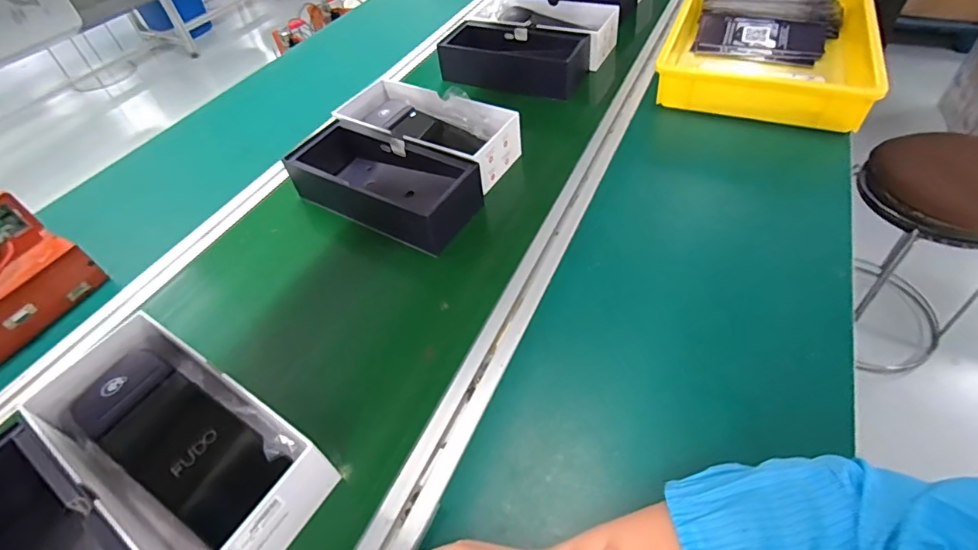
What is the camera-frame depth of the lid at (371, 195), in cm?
67.2
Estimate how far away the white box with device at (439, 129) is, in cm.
73.8
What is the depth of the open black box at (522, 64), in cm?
89.1
